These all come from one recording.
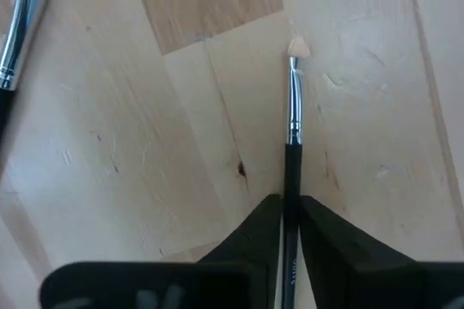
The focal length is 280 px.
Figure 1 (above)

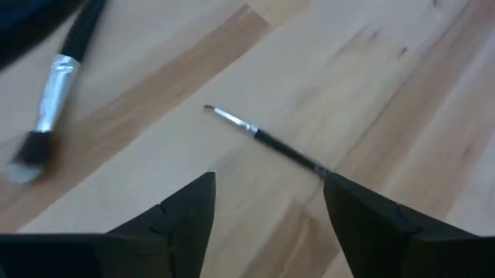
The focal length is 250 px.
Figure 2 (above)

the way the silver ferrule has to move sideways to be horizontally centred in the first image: right.
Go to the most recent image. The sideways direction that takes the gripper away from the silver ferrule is right.
